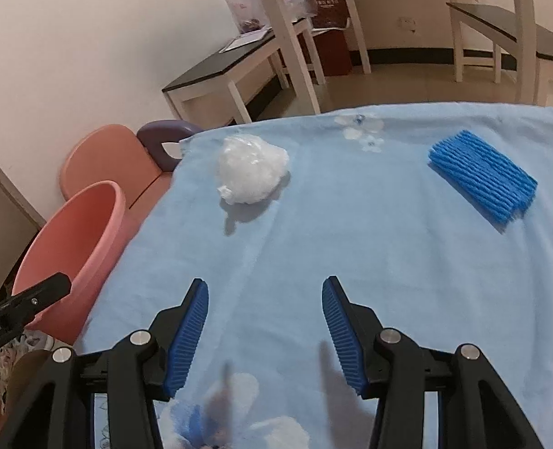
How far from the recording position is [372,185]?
216mm

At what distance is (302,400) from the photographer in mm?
132

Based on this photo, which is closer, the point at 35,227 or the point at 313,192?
the point at 313,192

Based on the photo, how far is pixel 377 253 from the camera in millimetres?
178

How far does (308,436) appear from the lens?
11.7 cm

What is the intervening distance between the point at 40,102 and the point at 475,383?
37.72 inches

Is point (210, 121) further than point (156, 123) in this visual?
Yes

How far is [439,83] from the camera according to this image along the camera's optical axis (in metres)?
1.170

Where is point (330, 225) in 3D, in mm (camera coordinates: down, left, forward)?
(1, -41, 206)

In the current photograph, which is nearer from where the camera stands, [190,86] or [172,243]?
[172,243]

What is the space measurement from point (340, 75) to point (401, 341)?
1.806 m

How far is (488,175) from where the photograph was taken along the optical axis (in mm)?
162

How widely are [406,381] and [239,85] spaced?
59.44 inches

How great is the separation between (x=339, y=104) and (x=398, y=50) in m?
0.649

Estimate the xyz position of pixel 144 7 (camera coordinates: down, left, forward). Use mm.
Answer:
(-833, 503, 742)

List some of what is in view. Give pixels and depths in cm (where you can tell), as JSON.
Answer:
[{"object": "white bag", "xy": [252, 169], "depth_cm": 21.6}, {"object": "foam net", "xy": [482, 180]}, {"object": "bin", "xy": [78, 233], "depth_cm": 36.2}]

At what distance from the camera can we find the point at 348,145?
9.92 inches

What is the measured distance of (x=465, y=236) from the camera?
0.159 metres
